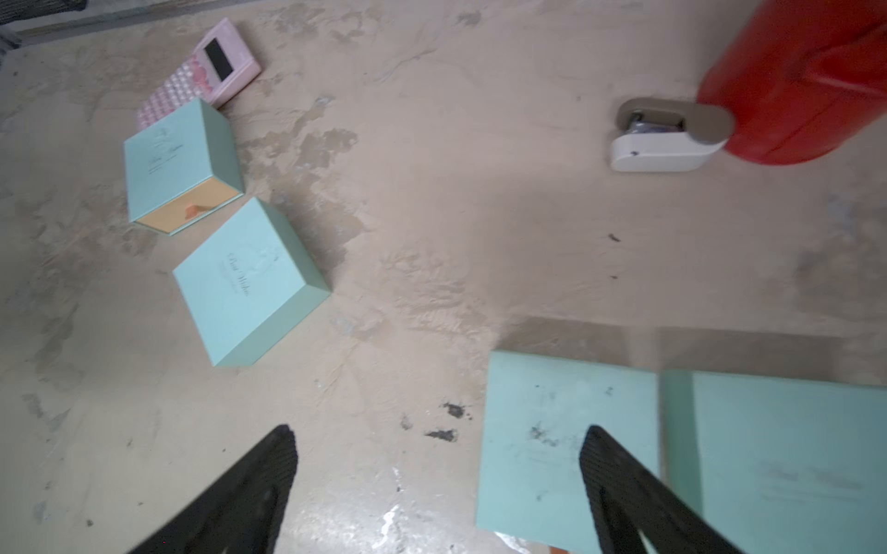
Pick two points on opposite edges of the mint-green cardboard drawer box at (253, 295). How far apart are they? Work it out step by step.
Actual size ≈ 10.1 cm
Edges: (205, 241), (286, 333)
Size in pixels = √((286 − 205)² + (333 − 241)²) = 123 px
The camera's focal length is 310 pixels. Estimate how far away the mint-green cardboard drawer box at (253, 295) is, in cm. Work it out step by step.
Distance = focal length × actual size ÷ size in pixels = 310 × 10.1 ÷ 123 = 25.5 cm
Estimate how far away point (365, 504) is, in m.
0.224
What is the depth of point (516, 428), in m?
0.183
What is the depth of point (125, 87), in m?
0.399
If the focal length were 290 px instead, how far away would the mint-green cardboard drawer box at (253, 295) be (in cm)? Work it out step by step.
Distance = focal length × actual size ÷ size in pixels = 290 × 10.1 ÷ 123 = 23.8 cm
